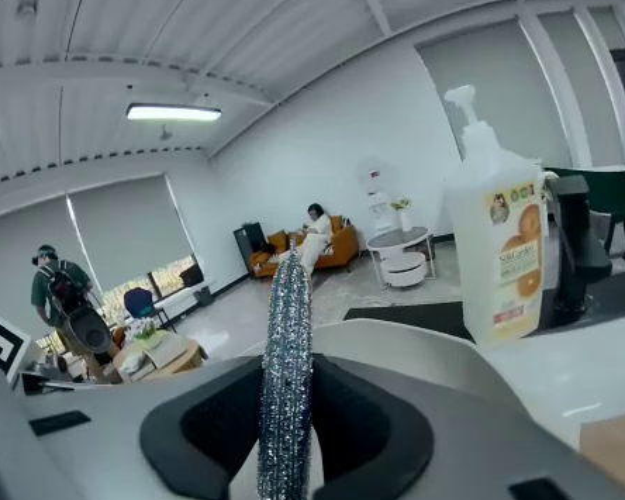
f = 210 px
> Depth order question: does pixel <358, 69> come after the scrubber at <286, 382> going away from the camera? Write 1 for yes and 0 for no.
1
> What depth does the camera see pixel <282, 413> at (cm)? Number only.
7.2
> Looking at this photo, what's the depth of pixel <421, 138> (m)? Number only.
2.240
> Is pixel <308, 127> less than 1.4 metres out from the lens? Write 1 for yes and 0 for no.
0
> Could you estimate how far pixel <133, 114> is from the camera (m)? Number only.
1.362
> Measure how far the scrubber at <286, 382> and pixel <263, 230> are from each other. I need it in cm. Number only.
378.0
